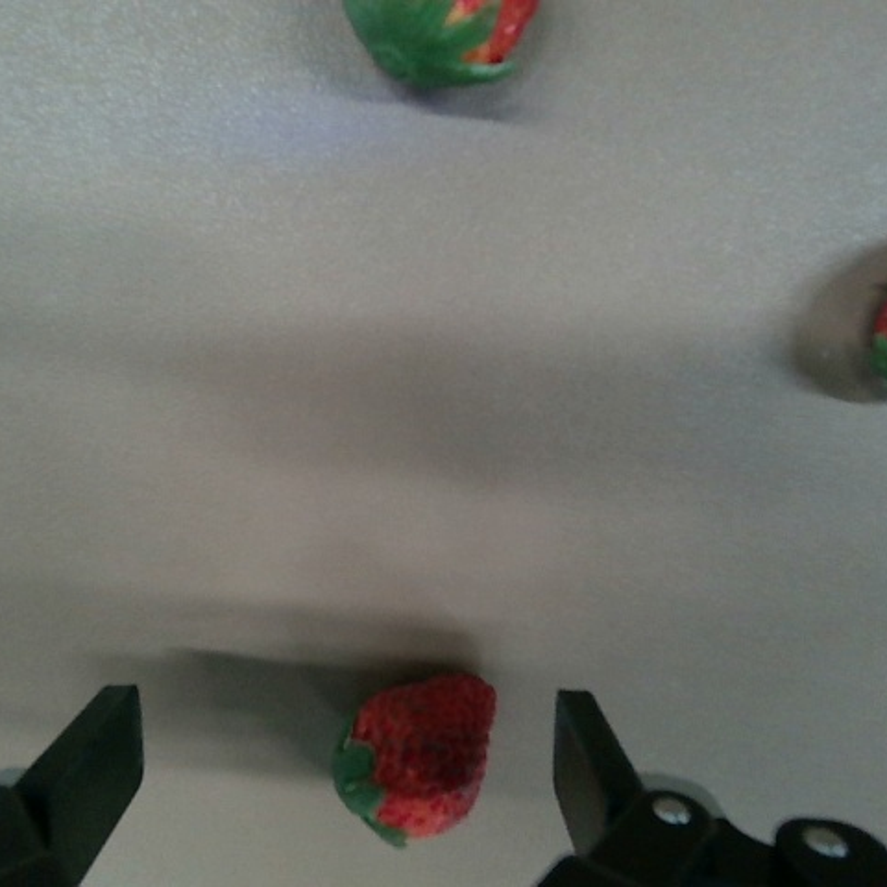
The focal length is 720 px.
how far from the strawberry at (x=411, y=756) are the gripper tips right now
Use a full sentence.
Distance from the claw tips to the strawberry at (x=411, y=756) is estimated at 21 mm.

